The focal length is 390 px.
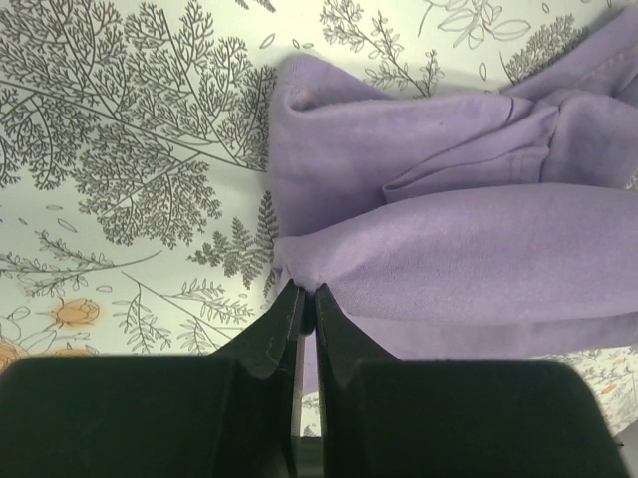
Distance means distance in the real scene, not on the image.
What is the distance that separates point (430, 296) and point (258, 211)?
9.2 centimetres

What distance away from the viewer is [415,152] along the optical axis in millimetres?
189

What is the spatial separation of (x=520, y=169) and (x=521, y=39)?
6.3cm

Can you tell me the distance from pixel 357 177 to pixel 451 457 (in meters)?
0.169

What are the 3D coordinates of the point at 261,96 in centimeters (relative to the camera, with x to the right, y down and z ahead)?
(-2.1, -6.2, 16.5)

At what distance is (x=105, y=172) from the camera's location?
16.3cm

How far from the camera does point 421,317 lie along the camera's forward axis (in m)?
0.158

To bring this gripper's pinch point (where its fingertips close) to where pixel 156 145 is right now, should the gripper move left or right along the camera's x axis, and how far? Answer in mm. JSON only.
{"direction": "left", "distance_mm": 64}

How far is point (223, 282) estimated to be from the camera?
8.45 inches

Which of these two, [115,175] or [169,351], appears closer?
[115,175]

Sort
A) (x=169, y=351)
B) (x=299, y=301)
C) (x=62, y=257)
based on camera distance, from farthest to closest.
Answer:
(x=169, y=351) → (x=62, y=257) → (x=299, y=301)

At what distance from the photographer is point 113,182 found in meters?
0.166

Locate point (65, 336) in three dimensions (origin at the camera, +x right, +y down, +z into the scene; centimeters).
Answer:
(-12.9, 4.9, 20.4)

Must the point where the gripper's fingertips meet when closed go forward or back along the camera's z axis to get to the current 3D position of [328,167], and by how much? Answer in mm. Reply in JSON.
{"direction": "forward", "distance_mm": 32}

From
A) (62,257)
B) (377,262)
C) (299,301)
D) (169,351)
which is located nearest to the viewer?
(299,301)

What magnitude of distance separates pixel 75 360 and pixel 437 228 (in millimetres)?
141

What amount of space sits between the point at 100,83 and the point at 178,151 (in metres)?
0.038

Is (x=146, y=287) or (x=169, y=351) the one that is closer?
(x=146, y=287)

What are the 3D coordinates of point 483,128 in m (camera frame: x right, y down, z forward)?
(0.085, -0.056, 0.191)

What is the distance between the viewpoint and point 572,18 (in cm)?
18.7

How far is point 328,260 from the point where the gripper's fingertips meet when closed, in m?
0.016

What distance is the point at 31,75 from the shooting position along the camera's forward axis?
137mm

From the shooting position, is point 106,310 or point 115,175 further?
point 106,310

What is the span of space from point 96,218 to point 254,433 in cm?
15.8

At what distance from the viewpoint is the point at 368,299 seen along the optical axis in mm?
149

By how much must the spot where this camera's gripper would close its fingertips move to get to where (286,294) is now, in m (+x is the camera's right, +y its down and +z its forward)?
(-0.006, -0.001, -0.024)

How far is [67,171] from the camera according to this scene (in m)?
0.159
